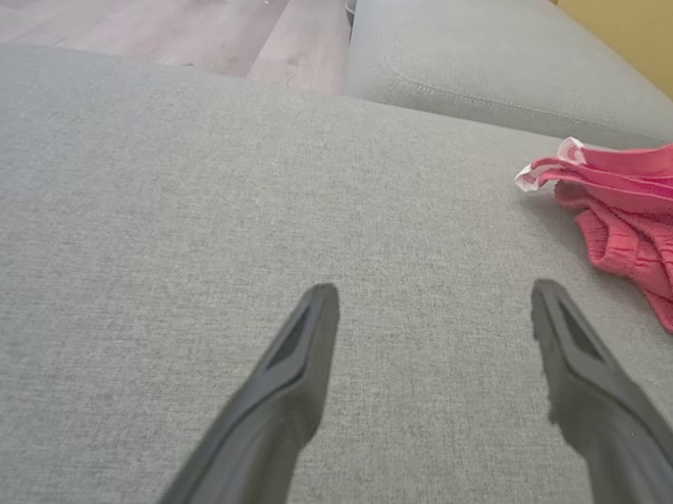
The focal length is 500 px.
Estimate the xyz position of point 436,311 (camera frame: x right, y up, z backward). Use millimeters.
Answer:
(50, -30, -243)

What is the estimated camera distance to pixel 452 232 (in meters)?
0.294

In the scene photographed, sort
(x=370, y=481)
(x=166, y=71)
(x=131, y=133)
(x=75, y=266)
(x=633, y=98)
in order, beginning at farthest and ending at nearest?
(x=633, y=98) > (x=166, y=71) > (x=131, y=133) > (x=75, y=266) > (x=370, y=481)

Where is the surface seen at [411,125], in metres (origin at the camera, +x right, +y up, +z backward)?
(0.063, 0.107, -0.417)

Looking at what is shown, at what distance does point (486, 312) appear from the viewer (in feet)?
0.806

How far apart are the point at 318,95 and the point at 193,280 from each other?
10.29 inches

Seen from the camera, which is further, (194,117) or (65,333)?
(194,117)

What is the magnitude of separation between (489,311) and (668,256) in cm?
10.4

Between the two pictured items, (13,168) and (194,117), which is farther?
(194,117)

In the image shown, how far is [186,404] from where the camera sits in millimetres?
199

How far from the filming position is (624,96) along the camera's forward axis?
0.722 m

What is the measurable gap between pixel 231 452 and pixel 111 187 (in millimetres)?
252

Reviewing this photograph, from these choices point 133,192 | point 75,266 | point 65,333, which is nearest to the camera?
point 65,333

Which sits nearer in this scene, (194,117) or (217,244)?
(217,244)

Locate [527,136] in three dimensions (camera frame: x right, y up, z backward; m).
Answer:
(0.180, 0.110, -0.448)

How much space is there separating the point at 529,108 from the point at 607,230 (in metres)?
0.447

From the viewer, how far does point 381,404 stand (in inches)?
8.05

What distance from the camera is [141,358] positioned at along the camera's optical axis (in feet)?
0.694

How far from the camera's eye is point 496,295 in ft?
0.838

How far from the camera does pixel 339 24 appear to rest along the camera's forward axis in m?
2.052

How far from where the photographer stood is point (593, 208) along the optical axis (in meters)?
0.286

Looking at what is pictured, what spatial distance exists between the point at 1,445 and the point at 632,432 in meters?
0.198

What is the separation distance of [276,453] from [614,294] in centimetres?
25.7
